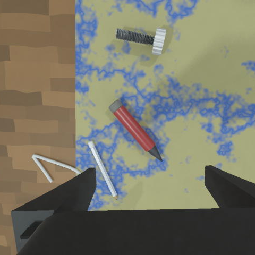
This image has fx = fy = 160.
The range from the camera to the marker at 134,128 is 0.21 m.
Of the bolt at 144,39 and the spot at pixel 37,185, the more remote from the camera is the spot at pixel 37,185.
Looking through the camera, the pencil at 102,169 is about 0.24 m away.
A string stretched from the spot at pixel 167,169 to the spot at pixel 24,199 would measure 0.23 m.
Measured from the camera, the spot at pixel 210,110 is 0.21 m away.
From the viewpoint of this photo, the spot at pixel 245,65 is 0.20 m away.
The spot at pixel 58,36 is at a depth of 0.22 m.
